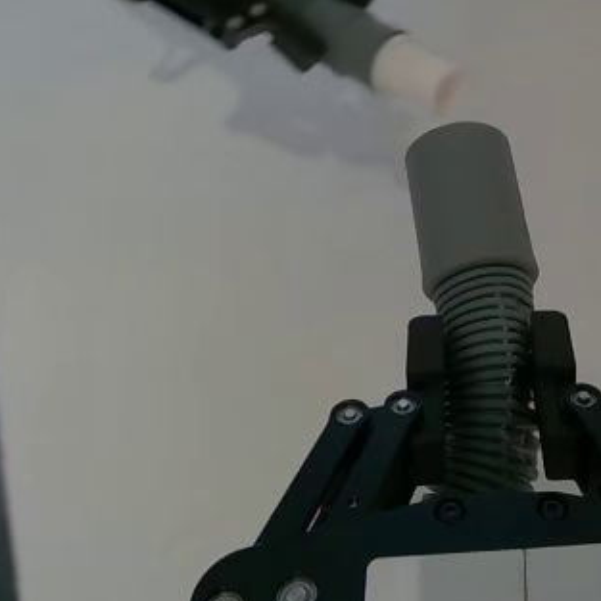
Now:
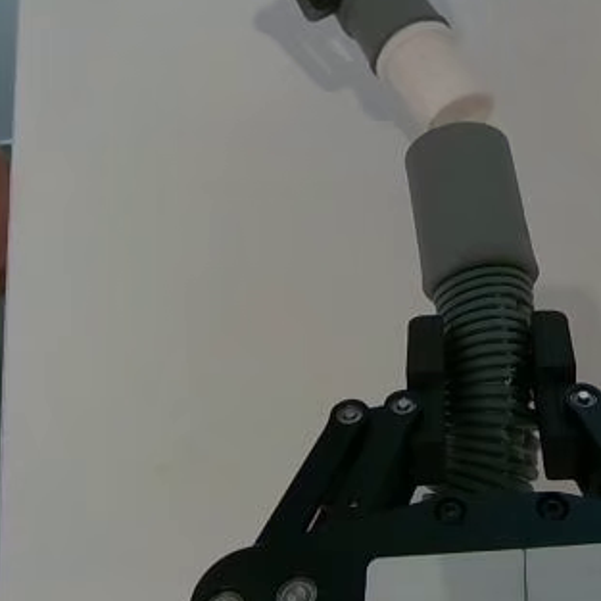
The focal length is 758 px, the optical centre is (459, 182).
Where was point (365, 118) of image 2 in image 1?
[257, 230]
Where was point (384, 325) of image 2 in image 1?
[317, 403]
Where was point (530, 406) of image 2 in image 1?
on the gripper
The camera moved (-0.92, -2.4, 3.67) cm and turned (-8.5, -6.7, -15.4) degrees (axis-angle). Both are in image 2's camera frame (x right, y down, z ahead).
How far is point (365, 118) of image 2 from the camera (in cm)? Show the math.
Match in image 1: (257, 230)
Lens distortion: small
With the camera's turn undone = (257, 230) rotated by (8.5, 6.7, 15.4) degrees = (357, 76)
Shift in y = 76 - 118 = -42 px
Pixels from centre = 76 - 182 = -106 px
Depth = (focal length · move down - pixels from centre · move ahead) / shift = (758 · (-2.4) - (-106) · 3.67) / (-42) = (-1819.2 - (-389.02)) / (-42) = -1430.18 / (-42) = 34.1 cm
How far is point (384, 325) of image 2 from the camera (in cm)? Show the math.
Match in image 1: (317, 403)
Lens distortion: small
With the camera's turn undone = (317, 403) rotated by (8.5, 6.7, 15.4) degrees = (373, 252)
Shift in y = 252 - 325 = -73 px
Pixels from centre = 252 - 182 = 70 px
Depth = (focal length · move down - pixels from centre · move ahead) / shift = (758 · (-2.4) - 70 · 3.67) / (-73) = (-1819.2 - 256.9) / (-73) = -2076.1 / (-73) = 28.4 cm
